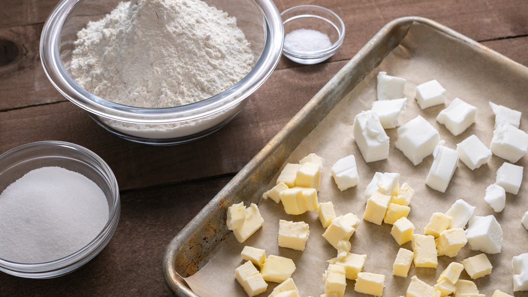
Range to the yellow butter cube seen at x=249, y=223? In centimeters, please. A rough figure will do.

50cm.

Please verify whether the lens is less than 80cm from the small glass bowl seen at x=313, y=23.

Yep.

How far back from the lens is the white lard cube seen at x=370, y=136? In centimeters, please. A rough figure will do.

54cm.

